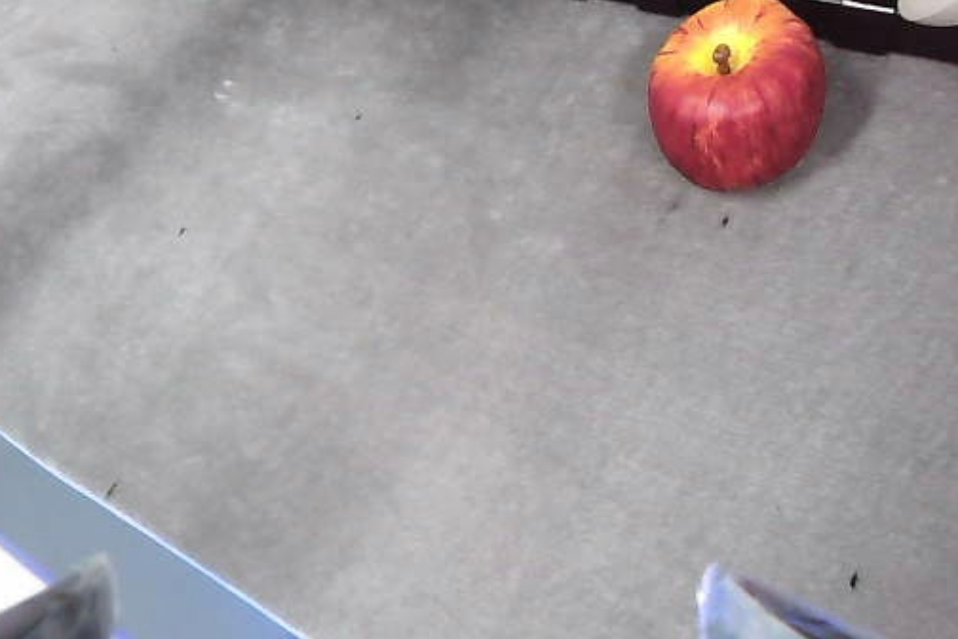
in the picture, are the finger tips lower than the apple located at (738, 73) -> Yes.
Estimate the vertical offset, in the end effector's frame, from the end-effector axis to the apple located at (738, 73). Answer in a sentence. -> Nudge it 7.8 centimetres up.
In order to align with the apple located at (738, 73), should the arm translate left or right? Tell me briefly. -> Right, that's it.
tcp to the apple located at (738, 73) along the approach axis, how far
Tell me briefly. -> 25.1 centimetres more.
